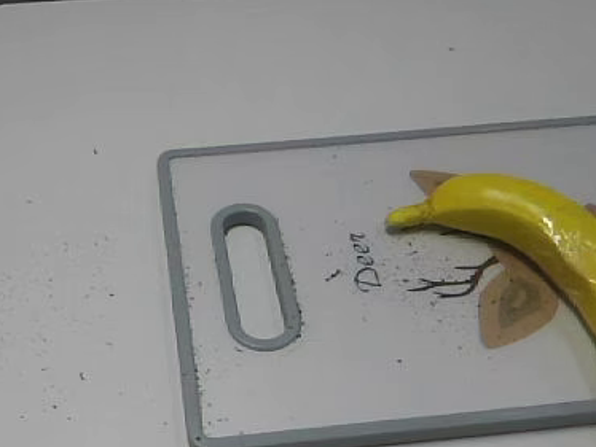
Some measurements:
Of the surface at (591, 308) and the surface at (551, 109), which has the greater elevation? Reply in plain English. The surface at (591, 308) is higher.
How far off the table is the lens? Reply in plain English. It's 329 mm up.
